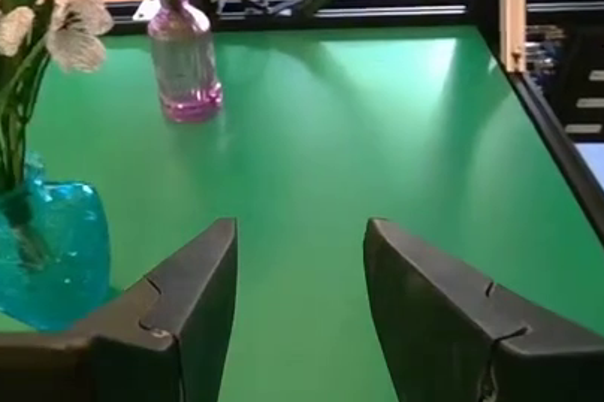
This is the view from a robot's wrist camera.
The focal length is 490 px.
sideways move needed to align with the teal vase at column 29, row 256? [mm]
Answer:
135 left
How much more must the gripper move forward for its fingers to be level with the teal vase at column 29, row 256? [mm] Number only.
Answer:
142
On the wrist camera, does the arm need to shift up or down to be pointed dead at the teal vase at column 29, row 256?
Answer:
down
